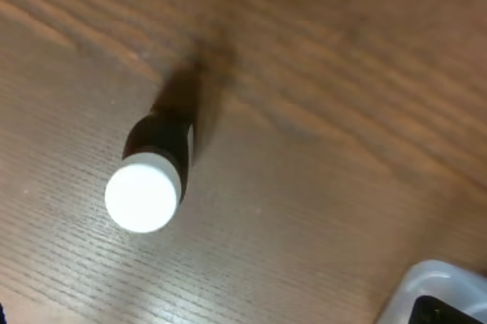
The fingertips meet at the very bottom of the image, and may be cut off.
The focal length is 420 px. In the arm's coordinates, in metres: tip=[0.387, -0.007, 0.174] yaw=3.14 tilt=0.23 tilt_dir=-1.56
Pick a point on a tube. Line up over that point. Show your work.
Tube: pixel (147, 187)
Spot straight below the gripper: (198, 159)
Error right in the picture ≈ -0.020 m
Error up in the picture ≈ 0.011 m, ignoring height (the point only appears below the landing spot because of the viewpoint)
Picture right, in the arm's axes = (cos(yaw), sin(yaw)) = (cos(3.14), sin(3.14)) = (-1.000, 0.002)
Picture up, in the arm's axes = (-sin(yaw), cos(yaw)) = (-0.002, -1.000)
Move = error right × picture right + error up × picture up = -0.020 × (-1.000, 0.002) + 0.011 × (-0.002, -1.000) = (0.020, -0.011) m
New position = tip + move = (0.387, -0.007) + (0.020, -0.011) = (0.407, -0.018) m
Length of the move = √(0.020² + (-0.011)²) = 0.023 m
Lined up to begin with (within 0.02 m)? 0.023 ≥ 0.02, so no
